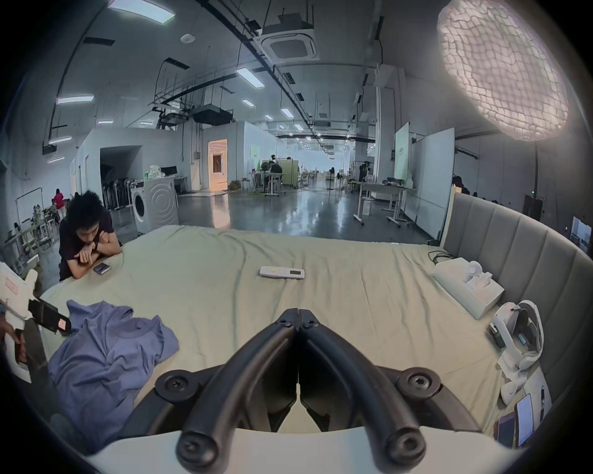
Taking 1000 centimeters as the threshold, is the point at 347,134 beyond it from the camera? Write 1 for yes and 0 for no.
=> 0
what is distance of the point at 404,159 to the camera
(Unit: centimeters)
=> Roughly 312 centimeters
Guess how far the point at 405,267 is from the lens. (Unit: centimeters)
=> Roughly 66 centimeters
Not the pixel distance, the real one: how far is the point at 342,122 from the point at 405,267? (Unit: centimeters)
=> Roughly 743 centimeters
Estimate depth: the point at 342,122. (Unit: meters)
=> Roughly 6.11 meters
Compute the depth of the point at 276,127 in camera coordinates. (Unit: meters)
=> Roughly 6.64 meters
